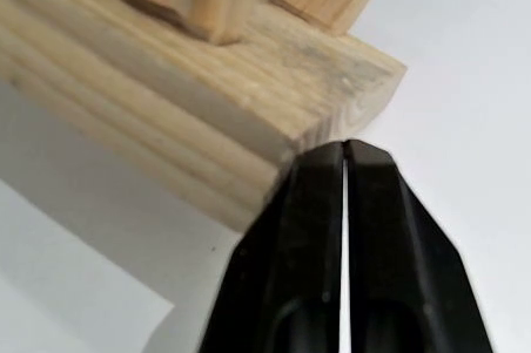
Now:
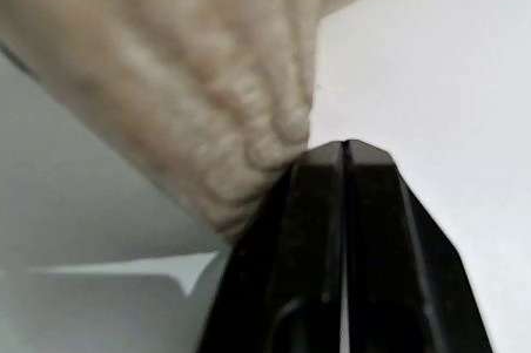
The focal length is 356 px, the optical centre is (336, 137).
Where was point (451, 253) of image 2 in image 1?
on the gripper
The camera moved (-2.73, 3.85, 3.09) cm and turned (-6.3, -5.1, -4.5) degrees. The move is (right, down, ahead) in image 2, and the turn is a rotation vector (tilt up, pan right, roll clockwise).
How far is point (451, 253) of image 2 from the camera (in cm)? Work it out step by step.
Same point in image 1: it moves with the camera, so can't triangulate
Depth ≈ 6.2 cm
